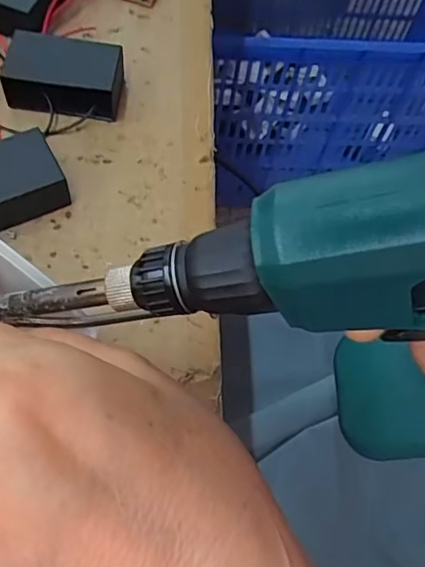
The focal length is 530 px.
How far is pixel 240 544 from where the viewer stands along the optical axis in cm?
11.0

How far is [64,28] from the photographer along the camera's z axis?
0.890ft

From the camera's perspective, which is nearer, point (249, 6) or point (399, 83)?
point (399, 83)

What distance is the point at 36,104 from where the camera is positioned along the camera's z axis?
0.25 meters

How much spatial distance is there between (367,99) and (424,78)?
0.303ft

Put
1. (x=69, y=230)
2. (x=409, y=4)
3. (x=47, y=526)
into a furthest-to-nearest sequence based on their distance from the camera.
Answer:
1. (x=409, y=4)
2. (x=69, y=230)
3. (x=47, y=526)

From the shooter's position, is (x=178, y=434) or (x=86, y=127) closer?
(x=178, y=434)

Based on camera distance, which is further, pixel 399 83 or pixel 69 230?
pixel 399 83

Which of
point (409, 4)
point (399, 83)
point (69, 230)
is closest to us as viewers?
point (69, 230)

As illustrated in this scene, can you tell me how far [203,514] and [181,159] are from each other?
17.0cm

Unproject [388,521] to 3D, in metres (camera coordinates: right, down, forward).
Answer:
(0.107, 0.145, 0.317)

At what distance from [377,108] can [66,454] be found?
3.320ft

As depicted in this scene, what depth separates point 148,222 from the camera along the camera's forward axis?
0.23 metres

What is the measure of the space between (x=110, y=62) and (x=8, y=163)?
2.73 inches

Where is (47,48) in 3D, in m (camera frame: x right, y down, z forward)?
(-0.073, -0.103, 0.244)

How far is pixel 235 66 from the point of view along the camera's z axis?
852mm

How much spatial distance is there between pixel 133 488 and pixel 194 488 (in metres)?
0.01

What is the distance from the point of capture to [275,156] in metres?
1.15

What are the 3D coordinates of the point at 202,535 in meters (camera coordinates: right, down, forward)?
(-0.002, 0.052, 0.107)

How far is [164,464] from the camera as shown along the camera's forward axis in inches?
4.18

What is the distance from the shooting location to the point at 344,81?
3.030 feet

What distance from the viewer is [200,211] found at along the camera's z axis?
0.23 metres

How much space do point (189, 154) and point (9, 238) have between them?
3.41 inches
